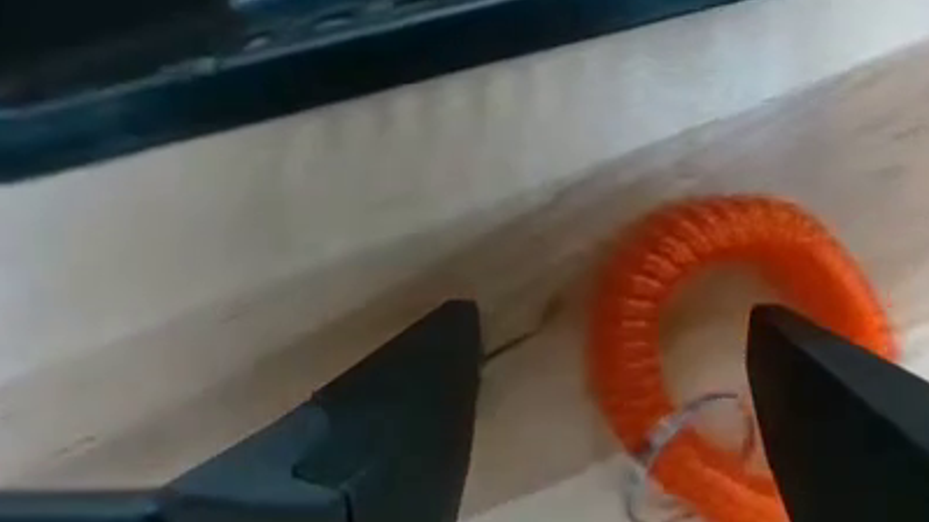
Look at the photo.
The lateral move that lines the hand up with the orange-red spring keychain is 20 millimetres to the right.
For the fingertips to be even with the orange-red spring keychain, the arm must advance 11 millimetres.
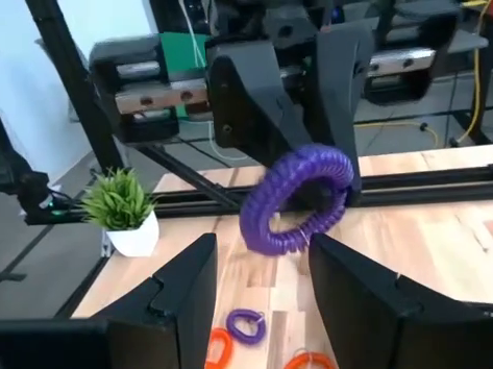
The lateral move that lines the hand up with the purple coiled spring keychain at pixel (317,162) is 16 millimetres to the right.
For the fingertips to be even with the orange-red keychain at pixel (220,335), the arm must advance 251 millimetres.
